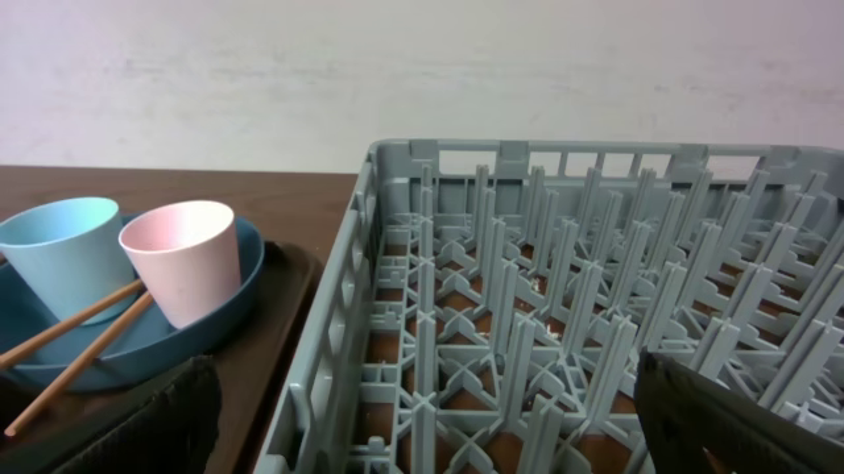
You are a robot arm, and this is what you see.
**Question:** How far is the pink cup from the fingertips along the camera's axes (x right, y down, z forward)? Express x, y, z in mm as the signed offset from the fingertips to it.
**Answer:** (-189, -39, 236)

